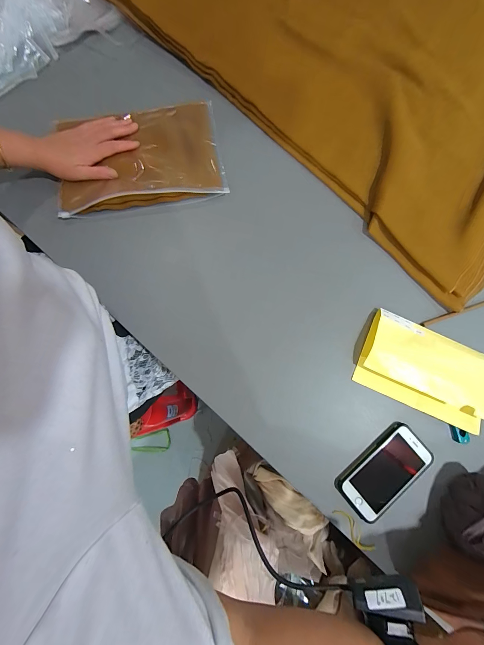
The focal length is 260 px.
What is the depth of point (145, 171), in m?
0.449
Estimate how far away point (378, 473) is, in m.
0.383
